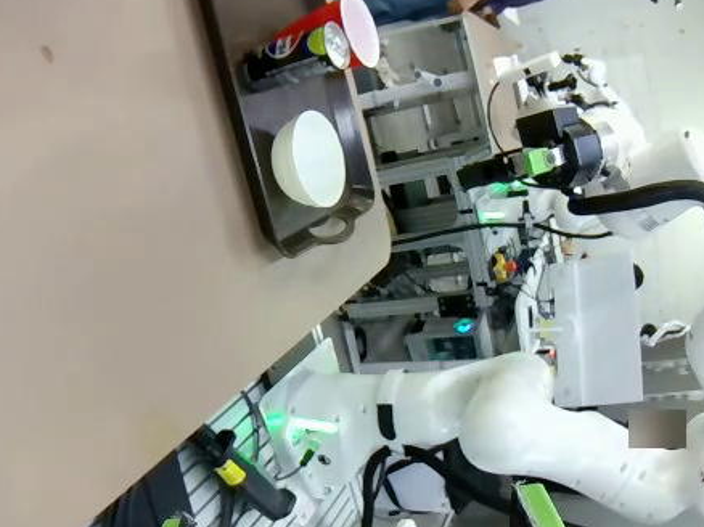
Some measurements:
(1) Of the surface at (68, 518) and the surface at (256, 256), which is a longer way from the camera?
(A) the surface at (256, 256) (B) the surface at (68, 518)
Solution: A
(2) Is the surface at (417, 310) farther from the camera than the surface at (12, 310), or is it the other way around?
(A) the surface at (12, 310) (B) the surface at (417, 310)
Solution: B
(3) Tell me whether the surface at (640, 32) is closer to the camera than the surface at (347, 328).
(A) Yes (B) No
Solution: B
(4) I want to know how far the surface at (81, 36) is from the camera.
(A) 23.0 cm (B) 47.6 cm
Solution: B
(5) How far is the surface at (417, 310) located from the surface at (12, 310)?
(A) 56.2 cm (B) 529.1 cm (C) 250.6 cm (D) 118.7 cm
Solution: C
